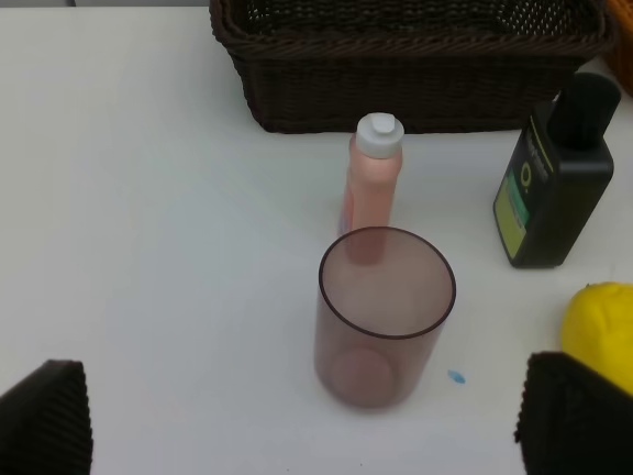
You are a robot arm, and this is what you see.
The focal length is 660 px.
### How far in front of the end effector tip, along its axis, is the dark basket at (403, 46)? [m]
about 0.382 m

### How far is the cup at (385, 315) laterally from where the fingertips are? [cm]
right 5.3 cm

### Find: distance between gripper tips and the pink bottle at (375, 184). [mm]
about 287 mm

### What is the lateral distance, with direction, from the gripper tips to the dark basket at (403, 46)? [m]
right 0.082 m

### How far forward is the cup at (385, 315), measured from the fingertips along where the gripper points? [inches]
about 8.6 in

